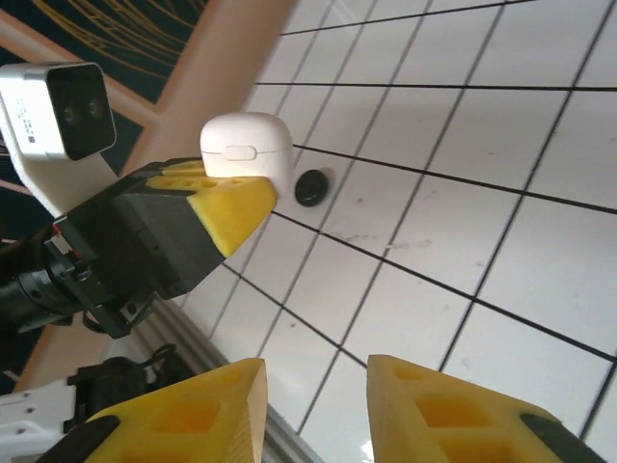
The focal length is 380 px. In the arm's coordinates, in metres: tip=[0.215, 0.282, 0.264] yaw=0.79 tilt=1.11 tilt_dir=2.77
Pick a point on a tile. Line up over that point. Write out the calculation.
Tile: at (553, 274)
Spot straight below the gripper: (542, 417)
Offset right in the picture ≈ 0.036 m
Offset up in the picture ≈ 0.097 m
Picture right, in the arm's axes = (cos(yaw), sin(yaw)) = (cos(0.79), sin(0.79)) = (0.704, 0.710)
Picture up, in the arm's axes = (-sin(yaw), cos(yaw)) = (-0.710, 0.704)
Move = offset right * picture right + offset up * picture up = 0.036 * (0.704, 0.710) + 0.097 * (-0.710, 0.704) = (-0.044, 0.094) m
New position = tip + move = (0.215, 0.282) + (-0.044, 0.094) = (0.171, 0.376) m
Length of the move = sqrt((-0.044)^2 + 0.094^2) = 0.104 m
Lined up to begin with (within 0.02 m)? 0.104 >= 0.02, so no
